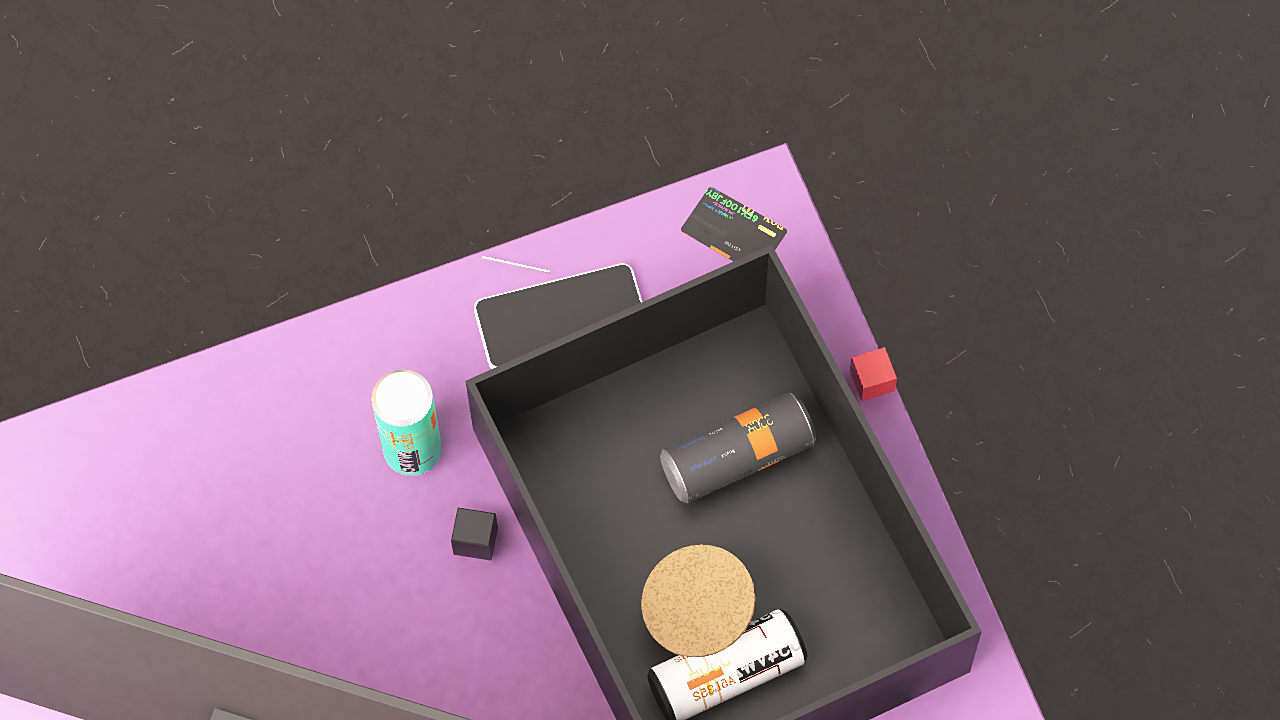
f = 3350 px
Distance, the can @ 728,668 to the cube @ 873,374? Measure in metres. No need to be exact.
0.3 m
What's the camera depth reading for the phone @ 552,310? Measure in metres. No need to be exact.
3.1 m
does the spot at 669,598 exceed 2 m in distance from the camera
yes
